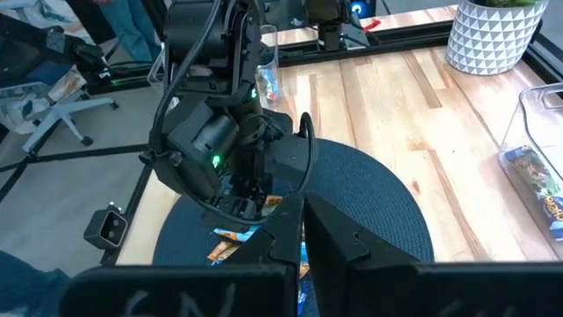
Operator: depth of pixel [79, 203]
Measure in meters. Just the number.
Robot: 1.628
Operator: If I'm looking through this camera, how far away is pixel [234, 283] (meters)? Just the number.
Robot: 0.034
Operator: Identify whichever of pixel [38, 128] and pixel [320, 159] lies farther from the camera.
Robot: pixel [38, 128]
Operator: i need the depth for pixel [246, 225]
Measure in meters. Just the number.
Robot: 0.292
